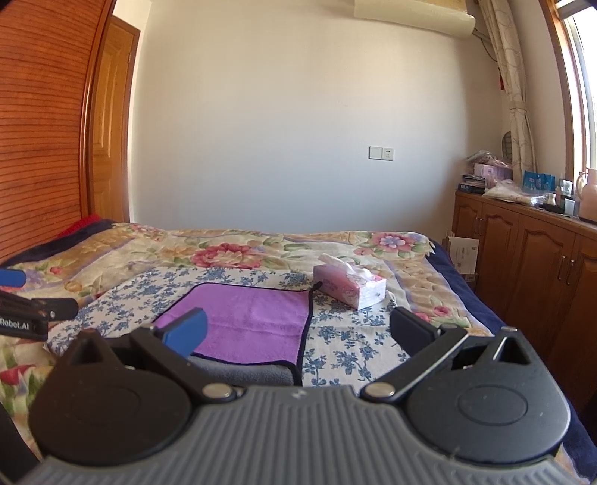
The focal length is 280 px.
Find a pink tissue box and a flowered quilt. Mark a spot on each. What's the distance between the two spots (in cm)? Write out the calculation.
Pink tissue box: pixel (353, 290), depth ≈ 57.4 cm
Flowered quilt: pixel (351, 347), depth ≈ 44.1 cm
Offset in the image plane ≈ 8.3 cm
Depth offset = 57.4 - 44.1 = 13.3 cm
Total distance = √(offset in the image plane² + depth offset²) = √(8.3² + 13.3²) = 15.7 cm
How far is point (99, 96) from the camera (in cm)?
139.5
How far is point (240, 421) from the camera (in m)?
0.046
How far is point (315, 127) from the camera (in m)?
1.782
